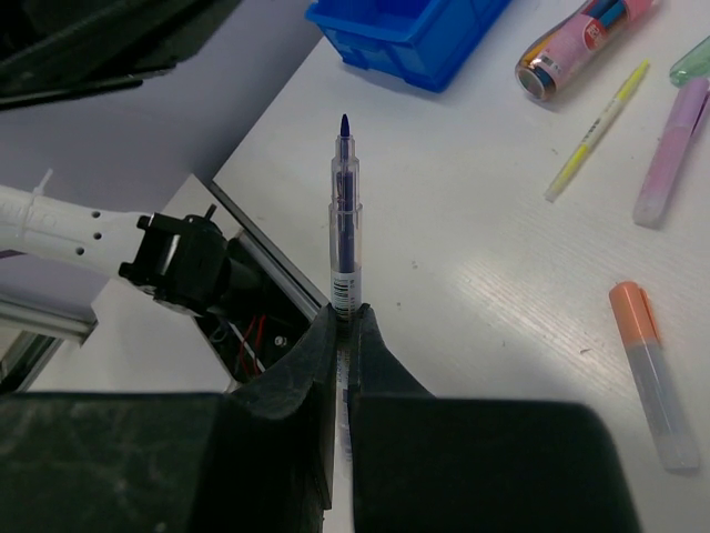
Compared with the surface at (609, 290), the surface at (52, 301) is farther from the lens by 0.347 m.
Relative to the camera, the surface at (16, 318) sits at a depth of 0.618 m.
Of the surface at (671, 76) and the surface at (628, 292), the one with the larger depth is the surface at (671, 76).
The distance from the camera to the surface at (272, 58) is 0.672 m.
